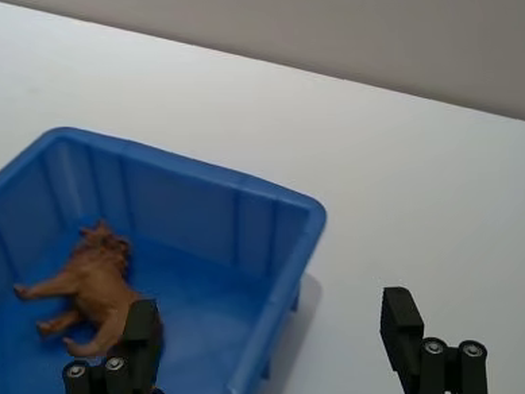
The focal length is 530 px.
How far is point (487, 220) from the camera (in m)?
0.381
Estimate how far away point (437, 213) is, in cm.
38.5
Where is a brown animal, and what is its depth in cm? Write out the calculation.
Position in the image: (91, 277)
Edges: (40, 335), (127, 262)
Size in pixels = √((127 − 40)² + (335 − 262)²) = 114 px
Physical size ≈ 6.0 cm
Depth = focal length × physical size ÷ size in pixels = 530 × 6.0 ÷ 114 = 27.9 cm
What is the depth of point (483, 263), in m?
0.352
